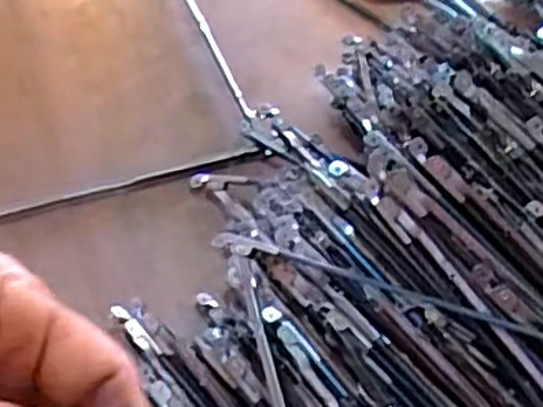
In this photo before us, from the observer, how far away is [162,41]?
0.43 m

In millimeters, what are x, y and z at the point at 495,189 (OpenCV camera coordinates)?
(78, -5, 276)

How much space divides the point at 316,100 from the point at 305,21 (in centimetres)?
6.6

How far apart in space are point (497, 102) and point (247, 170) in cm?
12.6

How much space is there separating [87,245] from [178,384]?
0.08 m

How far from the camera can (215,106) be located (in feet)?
1.33

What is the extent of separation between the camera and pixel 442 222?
275 millimetres

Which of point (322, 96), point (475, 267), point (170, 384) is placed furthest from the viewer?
point (322, 96)

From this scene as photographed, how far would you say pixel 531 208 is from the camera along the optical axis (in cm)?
27.1

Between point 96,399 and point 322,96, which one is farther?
point 322,96

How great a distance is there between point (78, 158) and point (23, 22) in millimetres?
99

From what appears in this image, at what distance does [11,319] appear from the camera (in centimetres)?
21.0

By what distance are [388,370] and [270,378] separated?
0.141 feet

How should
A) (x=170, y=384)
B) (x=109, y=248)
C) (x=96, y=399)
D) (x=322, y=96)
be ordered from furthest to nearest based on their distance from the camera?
1. (x=322, y=96)
2. (x=109, y=248)
3. (x=170, y=384)
4. (x=96, y=399)

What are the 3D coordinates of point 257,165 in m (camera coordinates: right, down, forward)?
(-0.007, -0.018, 0.378)

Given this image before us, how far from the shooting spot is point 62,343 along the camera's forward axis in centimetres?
21.6

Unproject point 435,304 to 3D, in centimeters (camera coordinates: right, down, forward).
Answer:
(5.5, 3.4, 26.7)

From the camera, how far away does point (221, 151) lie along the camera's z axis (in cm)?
38.2

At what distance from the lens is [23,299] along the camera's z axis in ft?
0.70

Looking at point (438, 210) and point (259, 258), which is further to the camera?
point (259, 258)

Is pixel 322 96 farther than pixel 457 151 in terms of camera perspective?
Yes

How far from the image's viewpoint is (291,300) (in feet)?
0.99

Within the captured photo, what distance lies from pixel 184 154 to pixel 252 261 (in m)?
0.10
